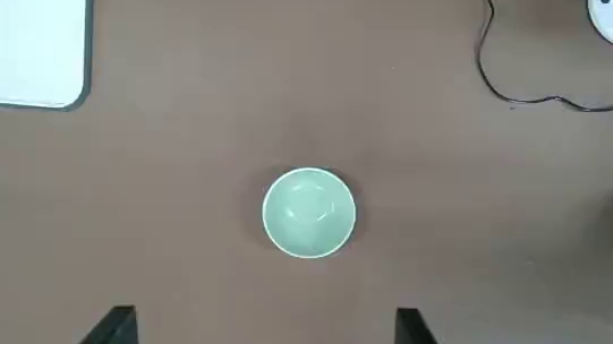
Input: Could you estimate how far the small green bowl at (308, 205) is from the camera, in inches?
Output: 24.3
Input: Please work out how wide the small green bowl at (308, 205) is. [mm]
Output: 127
